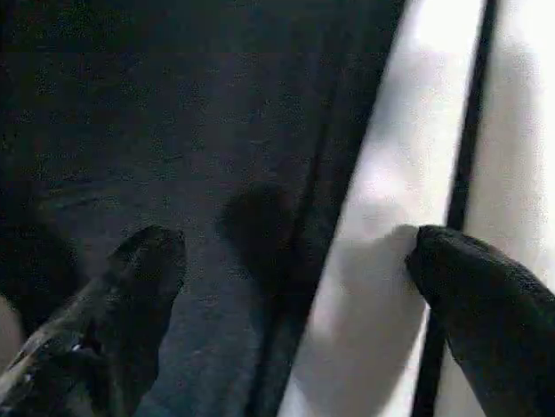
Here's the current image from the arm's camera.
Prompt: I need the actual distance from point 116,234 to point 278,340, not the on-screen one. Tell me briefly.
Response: The 3D distance between point 116,234 and point 278,340 comes to 8.6 centimeters.

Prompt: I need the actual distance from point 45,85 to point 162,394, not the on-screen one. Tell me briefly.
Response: Point 45,85 and point 162,394 sit about 15.9 centimeters from each other.

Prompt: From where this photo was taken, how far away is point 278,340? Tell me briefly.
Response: Along the camera's viewing axis, point 278,340 is 14.5 centimeters out.

